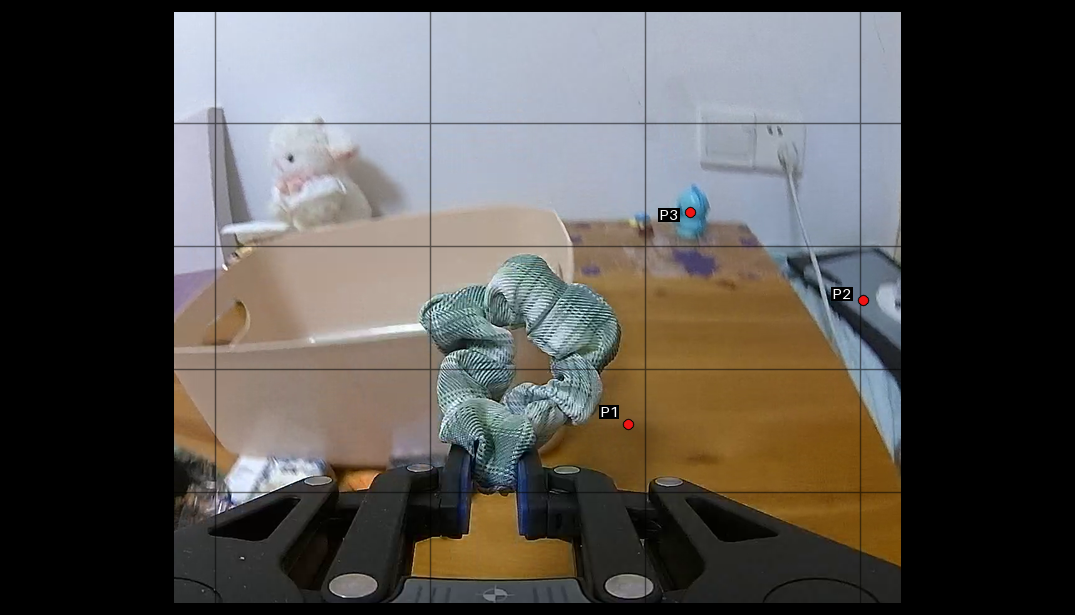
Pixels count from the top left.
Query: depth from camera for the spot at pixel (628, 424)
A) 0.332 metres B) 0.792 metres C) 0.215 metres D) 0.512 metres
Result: A)
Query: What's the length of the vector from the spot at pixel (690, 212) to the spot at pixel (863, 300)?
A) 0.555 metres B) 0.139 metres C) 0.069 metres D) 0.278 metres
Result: D)
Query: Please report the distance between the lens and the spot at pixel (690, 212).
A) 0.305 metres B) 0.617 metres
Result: B)
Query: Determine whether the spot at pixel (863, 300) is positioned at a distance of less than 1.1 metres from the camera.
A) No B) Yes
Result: B)
